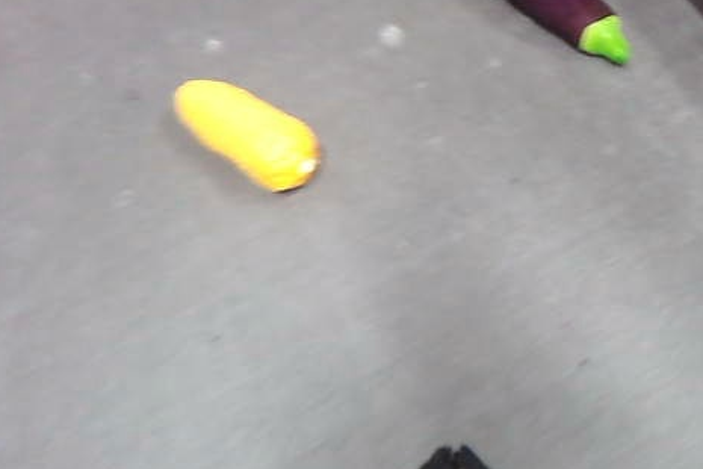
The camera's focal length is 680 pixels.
- the yellow-orange lumpy fruit at (247, 135) broader than 20 mm
(yes/no)
- Yes.
- Could you tell me how far apart the bare grey table at (411, 300) and the yellow-orange lumpy fruit at (247, 135) really are?
- 159 mm.
